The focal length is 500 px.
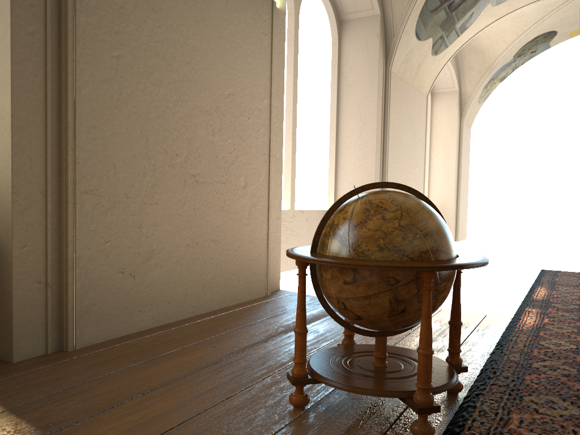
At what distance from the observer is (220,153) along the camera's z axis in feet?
19.3

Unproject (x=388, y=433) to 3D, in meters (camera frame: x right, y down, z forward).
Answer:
(0.56, 1.17, 2.85)

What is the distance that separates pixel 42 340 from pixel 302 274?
242 cm

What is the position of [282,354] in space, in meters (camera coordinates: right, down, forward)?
(-0.07, 1.08, 4.28)

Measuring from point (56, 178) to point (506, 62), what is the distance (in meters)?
16.6

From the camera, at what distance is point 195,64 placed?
17.9 ft

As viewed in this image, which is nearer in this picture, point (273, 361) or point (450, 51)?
point (273, 361)

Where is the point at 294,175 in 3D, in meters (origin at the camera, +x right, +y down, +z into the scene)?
(0.09, -0.97, 9.47)

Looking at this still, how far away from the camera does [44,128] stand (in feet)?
13.3

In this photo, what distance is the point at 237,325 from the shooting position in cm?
520

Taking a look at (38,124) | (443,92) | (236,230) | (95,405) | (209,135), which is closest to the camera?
(95,405)

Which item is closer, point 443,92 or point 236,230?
point 236,230

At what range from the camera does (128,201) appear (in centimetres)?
472

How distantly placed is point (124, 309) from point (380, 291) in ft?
9.27

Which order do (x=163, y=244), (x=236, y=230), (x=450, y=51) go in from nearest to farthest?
(x=163, y=244), (x=236, y=230), (x=450, y=51)

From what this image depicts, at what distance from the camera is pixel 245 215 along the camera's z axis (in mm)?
6387

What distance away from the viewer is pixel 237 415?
10.0 feet

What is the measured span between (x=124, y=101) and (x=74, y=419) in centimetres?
285

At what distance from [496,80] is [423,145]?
6588 mm

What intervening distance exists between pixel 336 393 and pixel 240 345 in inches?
52.7

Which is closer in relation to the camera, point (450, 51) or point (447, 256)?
point (447, 256)

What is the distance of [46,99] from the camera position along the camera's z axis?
404 cm

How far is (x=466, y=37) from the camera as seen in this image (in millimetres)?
13221
